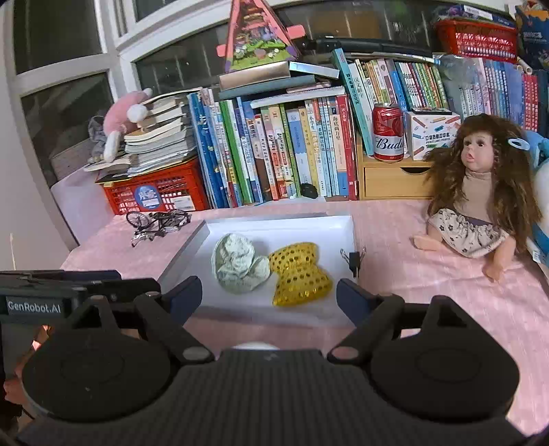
Find the distance between the long-haired doll at (480, 195) and the camera.
30.6 cm
For the log: distance between the pink tablecloth at (428, 284) and the black binder clip at (355, 260)?
11.7 cm
Distance of the spot at (417, 105) from the lens?
45.7 cm
distance camera the pink tablecloth at (428, 284)
30.3 cm
